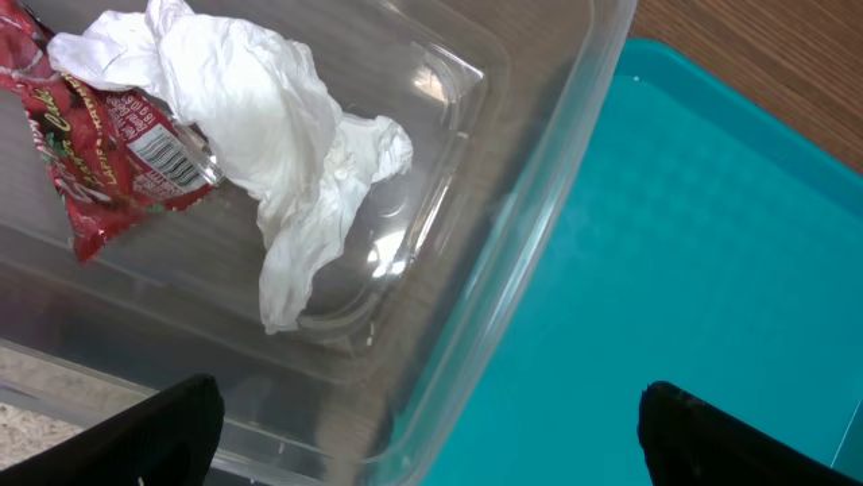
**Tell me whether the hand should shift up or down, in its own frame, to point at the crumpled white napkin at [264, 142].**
up

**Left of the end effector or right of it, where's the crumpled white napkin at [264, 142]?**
left

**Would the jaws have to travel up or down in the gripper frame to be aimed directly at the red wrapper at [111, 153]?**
up

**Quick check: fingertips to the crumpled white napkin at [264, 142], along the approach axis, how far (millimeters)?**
91 millimeters

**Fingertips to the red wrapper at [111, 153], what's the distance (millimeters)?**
158 millimeters

